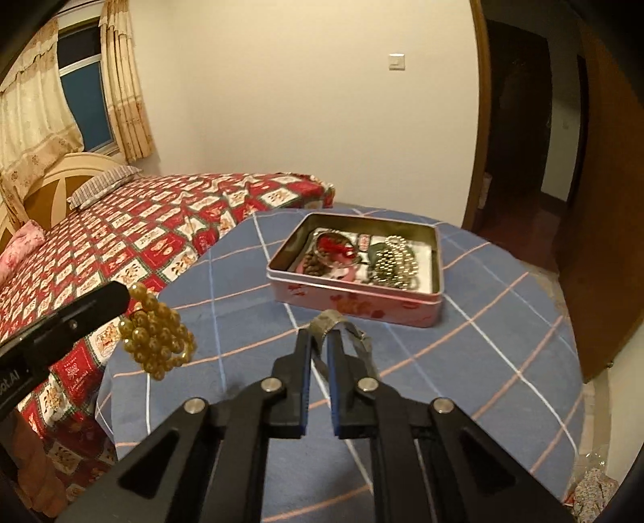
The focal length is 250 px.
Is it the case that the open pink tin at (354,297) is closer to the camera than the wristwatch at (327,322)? No
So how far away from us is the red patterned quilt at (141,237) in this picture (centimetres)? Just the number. 49.0
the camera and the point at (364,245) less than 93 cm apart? Yes
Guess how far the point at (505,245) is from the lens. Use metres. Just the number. 1.320
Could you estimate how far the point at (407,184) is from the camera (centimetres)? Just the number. 132.0
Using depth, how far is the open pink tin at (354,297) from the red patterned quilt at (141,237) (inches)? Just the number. 21.0
